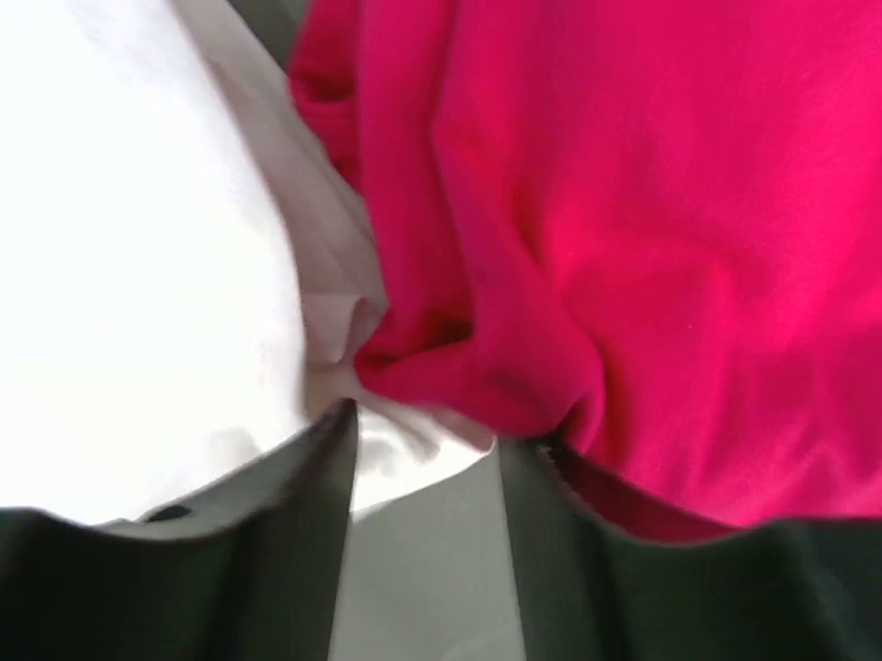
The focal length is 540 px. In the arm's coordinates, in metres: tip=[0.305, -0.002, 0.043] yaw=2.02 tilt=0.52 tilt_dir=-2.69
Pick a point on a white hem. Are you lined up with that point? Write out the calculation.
White hem: pixel (400, 448)
Where the gripper would land: (427, 408)
Offset right in the image ≈ -0.009 m
Offset up in the image ≈ -0.018 m
Image right, in the arm's axes = (cos(yaw), sin(yaw)) = (cos(2.02), sin(2.02)) = (-0.434, 0.901)
Image up, in the arm's axes = (-sin(yaw), cos(yaw)) = (-0.901, -0.434)
Move = offset right * image right + offset up * image up = -0.009 * (-0.434, 0.901) + (-0.018) * (-0.901, -0.434) = (0.020, 0.000) m
New position = tip + move = (0.305, -0.002) + (0.020, 0.000) = (0.325, -0.002) m
Length of the move = sqrt(0.020^2 + 0.000^2) = 0.02000 m
Lined up (within 0.02 m)? 0.02000 >= 0.02, so no
